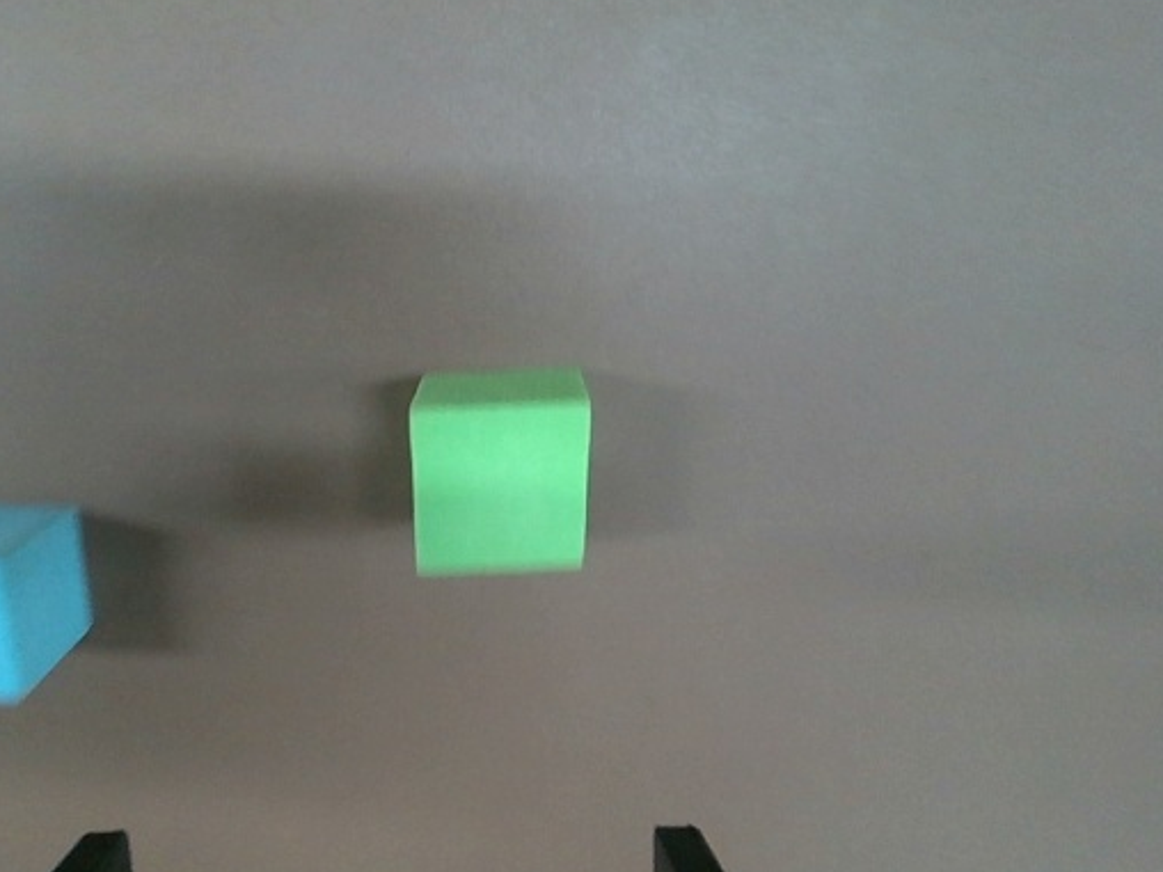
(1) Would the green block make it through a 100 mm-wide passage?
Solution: Yes
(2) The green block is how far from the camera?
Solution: 293 mm
